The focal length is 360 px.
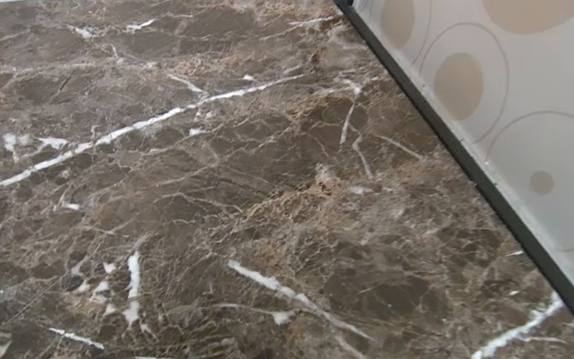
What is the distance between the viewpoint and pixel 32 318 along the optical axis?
0.538 feet

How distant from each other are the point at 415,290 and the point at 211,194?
0.437 ft

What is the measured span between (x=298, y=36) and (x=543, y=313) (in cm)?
27.1

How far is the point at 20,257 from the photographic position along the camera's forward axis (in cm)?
18.2

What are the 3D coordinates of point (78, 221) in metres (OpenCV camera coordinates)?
(-0.125, 0.024, 0.200)

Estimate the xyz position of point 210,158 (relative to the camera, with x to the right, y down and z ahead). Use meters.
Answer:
(-0.054, -0.013, 0.243)

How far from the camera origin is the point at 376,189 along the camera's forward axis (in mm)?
246

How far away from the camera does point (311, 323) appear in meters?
0.185

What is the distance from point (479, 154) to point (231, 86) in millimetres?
233

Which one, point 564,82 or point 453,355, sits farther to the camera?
point 564,82

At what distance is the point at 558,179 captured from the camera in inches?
11.33

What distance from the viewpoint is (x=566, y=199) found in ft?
0.933

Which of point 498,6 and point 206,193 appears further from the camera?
point 498,6

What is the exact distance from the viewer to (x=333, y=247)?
0.704ft

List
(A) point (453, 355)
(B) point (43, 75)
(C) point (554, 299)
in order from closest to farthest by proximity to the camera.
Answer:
1. (A) point (453, 355)
2. (C) point (554, 299)
3. (B) point (43, 75)

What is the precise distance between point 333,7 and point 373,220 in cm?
23.8

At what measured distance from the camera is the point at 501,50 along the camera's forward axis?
1.039ft

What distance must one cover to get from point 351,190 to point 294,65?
0.416 ft

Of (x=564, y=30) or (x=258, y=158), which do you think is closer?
(x=258, y=158)

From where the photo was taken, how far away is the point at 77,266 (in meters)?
0.184

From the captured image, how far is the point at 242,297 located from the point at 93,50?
0.239 metres

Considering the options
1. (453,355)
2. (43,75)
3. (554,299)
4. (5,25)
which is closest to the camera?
(453,355)

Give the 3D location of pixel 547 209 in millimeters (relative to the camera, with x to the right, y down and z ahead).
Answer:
(202, 24, 298)
